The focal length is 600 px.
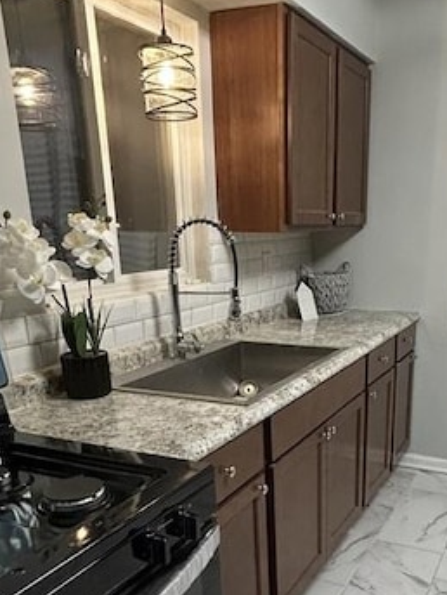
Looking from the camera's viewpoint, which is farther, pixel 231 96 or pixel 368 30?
pixel 368 30

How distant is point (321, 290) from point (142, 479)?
2.16m

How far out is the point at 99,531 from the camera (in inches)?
37.4

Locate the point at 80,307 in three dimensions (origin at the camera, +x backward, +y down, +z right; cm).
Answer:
(-206, 6, -45)

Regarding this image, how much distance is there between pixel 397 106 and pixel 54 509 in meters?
2.87

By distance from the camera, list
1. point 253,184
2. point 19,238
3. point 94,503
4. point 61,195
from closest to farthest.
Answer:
point 94,503
point 19,238
point 61,195
point 253,184

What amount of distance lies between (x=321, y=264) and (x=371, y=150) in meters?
0.65

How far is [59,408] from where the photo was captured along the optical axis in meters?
1.68

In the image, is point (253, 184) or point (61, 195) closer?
point (61, 195)

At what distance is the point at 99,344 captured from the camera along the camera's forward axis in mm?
1820

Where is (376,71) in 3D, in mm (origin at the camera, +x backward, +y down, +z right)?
(-3361, -1094, 811)

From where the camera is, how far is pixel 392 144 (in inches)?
131

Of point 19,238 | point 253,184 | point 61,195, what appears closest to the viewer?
point 19,238

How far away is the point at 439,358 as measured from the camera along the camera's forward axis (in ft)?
10.7

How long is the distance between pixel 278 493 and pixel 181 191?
1.36 meters

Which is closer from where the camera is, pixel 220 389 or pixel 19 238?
pixel 19 238

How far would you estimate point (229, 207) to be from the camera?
2706mm

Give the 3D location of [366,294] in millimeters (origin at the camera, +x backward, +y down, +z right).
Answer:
(-3440, 8, 823)

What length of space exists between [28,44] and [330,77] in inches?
53.1

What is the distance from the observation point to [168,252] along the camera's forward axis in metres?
2.52

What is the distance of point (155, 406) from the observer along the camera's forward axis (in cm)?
167

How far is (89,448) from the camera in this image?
4.32 feet

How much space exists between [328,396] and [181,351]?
1.87ft
